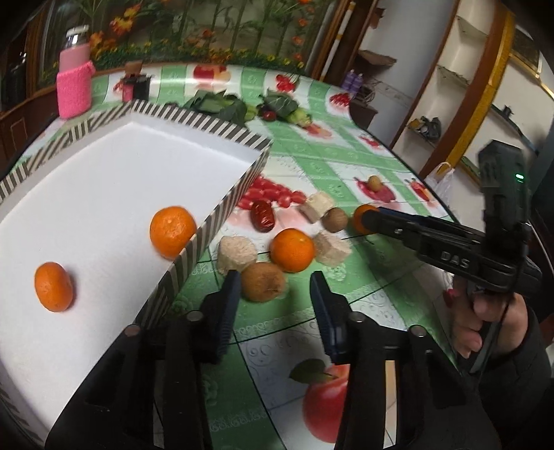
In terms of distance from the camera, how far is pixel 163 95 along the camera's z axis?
0.352m

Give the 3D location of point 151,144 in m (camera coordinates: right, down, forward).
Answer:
(-0.150, -0.099, 0.214)

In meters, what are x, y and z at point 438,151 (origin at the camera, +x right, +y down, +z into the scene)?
(1.015, -0.461, 0.976)

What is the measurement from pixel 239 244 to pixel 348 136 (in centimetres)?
43.8

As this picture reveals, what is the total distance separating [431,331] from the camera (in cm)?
15.0

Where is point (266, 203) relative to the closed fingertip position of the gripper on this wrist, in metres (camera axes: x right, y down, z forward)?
(-0.007, -0.054, 0.050)

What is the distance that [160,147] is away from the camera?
21.6 centimetres

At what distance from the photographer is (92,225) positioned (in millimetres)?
125

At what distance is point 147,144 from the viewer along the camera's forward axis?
0.212 m

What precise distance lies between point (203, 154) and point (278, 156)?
3.93 inches

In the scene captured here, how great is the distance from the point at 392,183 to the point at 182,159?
350 mm

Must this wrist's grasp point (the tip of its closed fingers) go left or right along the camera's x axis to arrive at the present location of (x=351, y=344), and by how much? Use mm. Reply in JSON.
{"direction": "right", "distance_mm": 29}

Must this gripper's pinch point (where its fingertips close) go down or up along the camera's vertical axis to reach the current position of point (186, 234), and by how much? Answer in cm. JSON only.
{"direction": "up", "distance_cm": 3.0}

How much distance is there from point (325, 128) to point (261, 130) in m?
0.195

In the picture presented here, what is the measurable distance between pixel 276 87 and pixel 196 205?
459 millimetres

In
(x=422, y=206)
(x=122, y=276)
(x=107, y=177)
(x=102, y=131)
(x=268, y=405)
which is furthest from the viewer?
(x=422, y=206)

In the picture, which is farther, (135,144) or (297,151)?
(297,151)

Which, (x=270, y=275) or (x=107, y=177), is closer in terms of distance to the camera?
(x=270, y=275)

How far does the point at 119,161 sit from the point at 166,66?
0.341m

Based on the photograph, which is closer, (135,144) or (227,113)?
(135,144)

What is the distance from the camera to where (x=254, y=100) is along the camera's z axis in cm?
43.2

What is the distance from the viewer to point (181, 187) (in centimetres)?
18.2

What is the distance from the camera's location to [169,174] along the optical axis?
18.9cm

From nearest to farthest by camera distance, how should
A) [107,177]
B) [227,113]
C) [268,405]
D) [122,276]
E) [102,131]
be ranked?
[268,405] → [122,276] → [107,177] → [102,131] → [227,113]

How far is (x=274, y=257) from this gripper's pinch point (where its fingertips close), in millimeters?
23

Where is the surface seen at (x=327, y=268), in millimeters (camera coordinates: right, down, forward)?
(44, 35, 173)

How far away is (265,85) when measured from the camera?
1.498ft
